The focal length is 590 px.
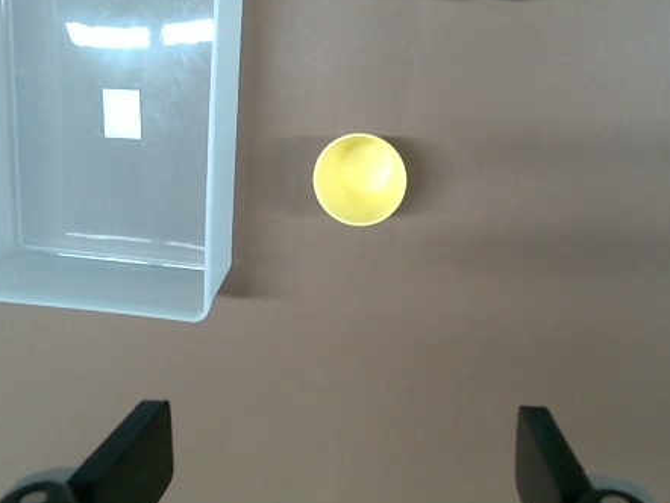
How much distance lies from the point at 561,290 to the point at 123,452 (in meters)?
0.52

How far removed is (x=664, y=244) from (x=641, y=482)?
0.27 m

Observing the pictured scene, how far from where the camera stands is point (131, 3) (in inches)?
21.22

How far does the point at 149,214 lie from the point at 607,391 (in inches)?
19.64

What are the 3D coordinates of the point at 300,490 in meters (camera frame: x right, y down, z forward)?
(-0.036, 0.261, 0.662)

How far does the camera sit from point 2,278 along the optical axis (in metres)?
0.56

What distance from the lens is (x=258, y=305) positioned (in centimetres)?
60.8

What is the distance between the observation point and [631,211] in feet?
1.78

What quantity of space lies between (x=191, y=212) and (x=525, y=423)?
0.49m

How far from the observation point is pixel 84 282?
0.56m

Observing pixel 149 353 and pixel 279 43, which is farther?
pixel 149 353

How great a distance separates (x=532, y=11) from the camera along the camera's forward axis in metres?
0.50

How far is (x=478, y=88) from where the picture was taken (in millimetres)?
528

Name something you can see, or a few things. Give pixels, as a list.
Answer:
- clear plastic bin [219, 120]

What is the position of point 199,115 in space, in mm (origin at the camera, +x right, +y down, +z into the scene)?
(-128, -129, 561)

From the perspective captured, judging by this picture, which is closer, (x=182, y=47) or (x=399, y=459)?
(x=182, y=47)

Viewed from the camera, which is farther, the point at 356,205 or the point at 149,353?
the point at 149,353

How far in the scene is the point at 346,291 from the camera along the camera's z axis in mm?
594
